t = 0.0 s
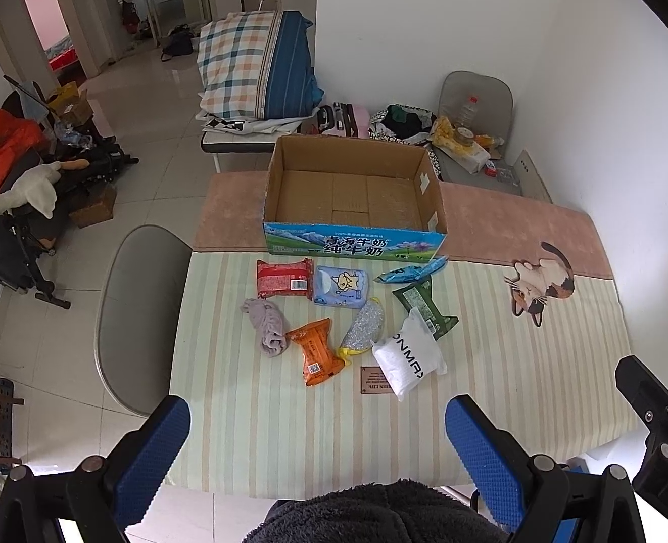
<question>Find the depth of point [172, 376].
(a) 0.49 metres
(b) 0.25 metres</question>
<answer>(a) 0.49 metres</answer>
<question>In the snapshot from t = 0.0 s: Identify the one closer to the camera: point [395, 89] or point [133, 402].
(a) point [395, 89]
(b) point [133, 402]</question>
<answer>(b) point [133, 402]</answer>
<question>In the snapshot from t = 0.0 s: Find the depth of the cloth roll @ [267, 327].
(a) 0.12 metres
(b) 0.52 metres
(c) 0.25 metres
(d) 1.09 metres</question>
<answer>(b) 0.52 metres</answer>
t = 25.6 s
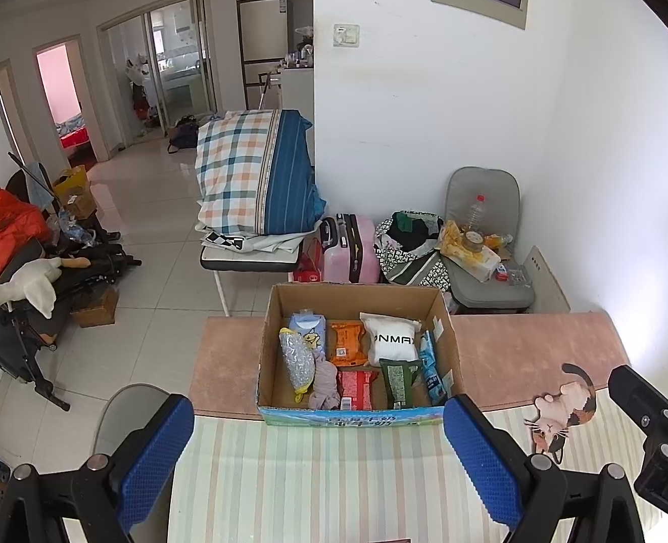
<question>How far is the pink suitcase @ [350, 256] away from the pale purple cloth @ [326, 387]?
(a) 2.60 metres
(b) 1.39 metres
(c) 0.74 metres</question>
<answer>(c) 0.74 metres</answer>
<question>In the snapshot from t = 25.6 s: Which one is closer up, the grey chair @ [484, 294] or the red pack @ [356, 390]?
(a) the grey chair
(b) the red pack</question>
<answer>(b) the red pack</answer>
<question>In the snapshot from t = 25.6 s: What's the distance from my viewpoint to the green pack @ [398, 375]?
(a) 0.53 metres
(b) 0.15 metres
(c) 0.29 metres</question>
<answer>(a) 0.53 metres</answer>
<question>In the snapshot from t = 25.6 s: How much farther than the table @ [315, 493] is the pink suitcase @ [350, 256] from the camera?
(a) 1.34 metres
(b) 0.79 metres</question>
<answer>(b) 0.79 metres</answer>
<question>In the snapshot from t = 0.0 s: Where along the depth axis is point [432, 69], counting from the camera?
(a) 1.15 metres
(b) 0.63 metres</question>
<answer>(a) 1.15 metres</answer>
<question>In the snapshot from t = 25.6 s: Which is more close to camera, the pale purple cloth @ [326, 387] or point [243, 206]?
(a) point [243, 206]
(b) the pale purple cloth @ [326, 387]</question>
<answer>(b) the pale purple cloth @ [326, 387]</answer>
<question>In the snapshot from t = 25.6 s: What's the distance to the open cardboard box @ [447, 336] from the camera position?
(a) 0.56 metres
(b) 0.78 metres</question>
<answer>(a) 0.56 metres</answer>
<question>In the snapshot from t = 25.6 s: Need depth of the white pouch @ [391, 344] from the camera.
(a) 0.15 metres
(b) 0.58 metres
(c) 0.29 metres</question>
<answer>(b) 0.58 metres</answer>
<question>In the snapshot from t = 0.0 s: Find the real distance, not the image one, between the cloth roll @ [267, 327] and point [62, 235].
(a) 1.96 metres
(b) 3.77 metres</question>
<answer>(a) 1.96 metres</answer>
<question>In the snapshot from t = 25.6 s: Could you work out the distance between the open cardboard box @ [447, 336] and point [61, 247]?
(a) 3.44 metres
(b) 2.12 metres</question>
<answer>(b) 2.12 metres</answer>
